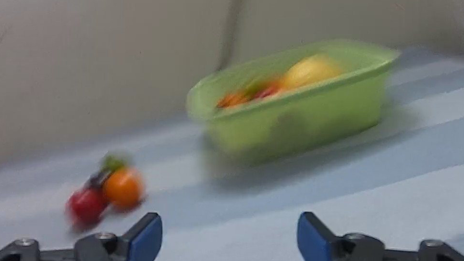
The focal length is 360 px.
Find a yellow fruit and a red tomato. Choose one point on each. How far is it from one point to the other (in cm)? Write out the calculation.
Yellow fruit: pixel (314, 68), depth ≈ 27.3 cm
Red tomato: pixel (85, 205), depth ≈ 26.0 cm
Gap across the image ≈ 20.9 cm
Depth gap = 27.3 - 26.0 = 1.3 cm
Total distance = √(gap across the image² + depth gap²) = √(20.9² + 1.3²) = 20.9 cm
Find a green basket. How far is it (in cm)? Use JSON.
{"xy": [259, 131], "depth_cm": 25.8}
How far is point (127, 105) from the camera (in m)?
0.538
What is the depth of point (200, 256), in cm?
19.5
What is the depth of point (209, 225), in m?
0.221
